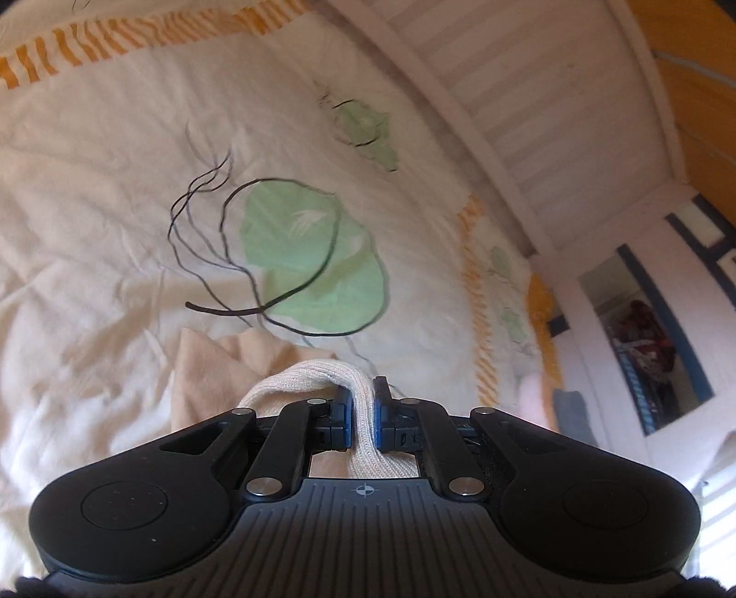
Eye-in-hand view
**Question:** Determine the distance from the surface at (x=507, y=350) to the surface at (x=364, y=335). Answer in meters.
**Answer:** around 0.571 meters

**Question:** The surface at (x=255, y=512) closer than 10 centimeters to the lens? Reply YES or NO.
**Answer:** YES

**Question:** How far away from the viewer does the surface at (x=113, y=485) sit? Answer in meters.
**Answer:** around 0.050 meters

